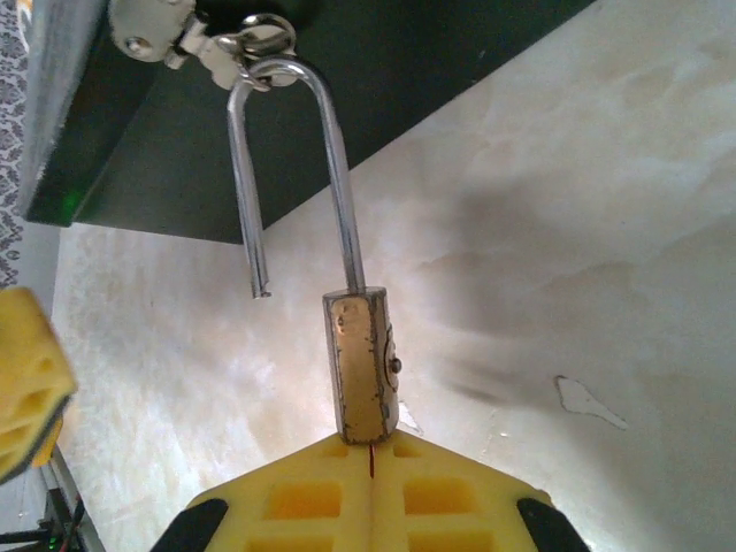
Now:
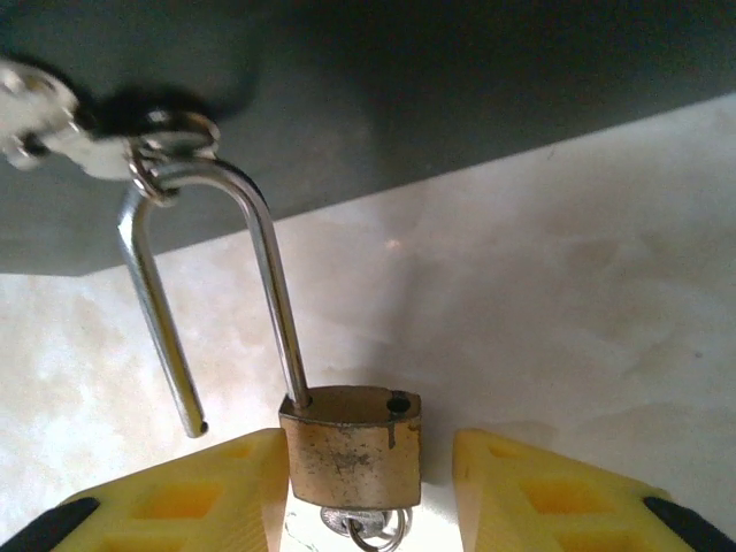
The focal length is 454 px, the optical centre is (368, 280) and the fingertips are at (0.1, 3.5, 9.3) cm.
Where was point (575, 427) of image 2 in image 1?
[652, 257]
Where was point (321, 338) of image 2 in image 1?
[415, 239]
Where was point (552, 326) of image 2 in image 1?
[616, 165]
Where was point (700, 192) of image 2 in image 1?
out of view
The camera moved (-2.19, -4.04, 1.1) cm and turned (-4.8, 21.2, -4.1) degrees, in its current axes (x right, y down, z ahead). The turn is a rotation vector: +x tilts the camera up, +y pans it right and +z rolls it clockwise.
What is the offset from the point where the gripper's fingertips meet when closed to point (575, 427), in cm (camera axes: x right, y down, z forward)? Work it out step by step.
Same point in image 1: (652, 257)
Lens distortion: small
Without the rotation = (652, 257) rotated by (4.8, -21.2, 4.1) degrees = (458, 236)
Disparity in y = 236 − 427 = -191 px
Pixels from centre = 236 − 280 = -44 px
Depth = (focal length × move down − pixels from centre × move ahead) / disparity = (454 × (-4.04) − (-44) × 1.1) / (-191) = (-1834.16 − (-48.4)) / (-191) = -1785.76 / (-191) = 9.3 cm
Right of the camera = (x − centre x) × depth / focal length = (575 − 368) × 9.3 / 454 = 4.2 cm
Down from the camera = (y − centre y) × depth / focal length = (427 − 280) × 9.3 / 454 = 3.0 cm
Offset = (right, down, depth) − fingertips = (4.2, 3.0, 9.3) − (0.1, 3.5, 9.3) = (4.1, -0.5, 0.0) cm
Would closing now pinch that exact spot? maybe
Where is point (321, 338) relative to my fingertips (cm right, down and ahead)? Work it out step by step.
Same point in image 1: (415, 239)
Lens distortion: small
Without the rotation = (415, 239) rotated by (4.8, -21.2, 4.1) degrees = (248, 195)
Disparity in y = 195 − 338 = -143 px
Pixels from centre = 195 − 280 = -85 px
Depth = (focal length × move down − pixels from centre × move ahead) / disparity = (454 × (-4.04) − (-85) × 1.1) / (-143) = (-1834.16 − (-93.5)) / (-143) = -1740.66 / (-143) = 12.2 cm
Right of the camera = (x − centre x) × depth / focal length = (321 − 368) × 12.2 / 454 = -1.3 cm
Down from the camera = (y − centre y) × depth / focal length = (338 − 280) × 12.2 / 454 = 1.6 cm
Offset = (right, down, depth) − fingertips = (-1.3, 1.6, 12.2) − (0.1, 3.5, 9.3) = (-1.4, -1.9, 2.9) cm
Would closing now pinch that exact spot? no
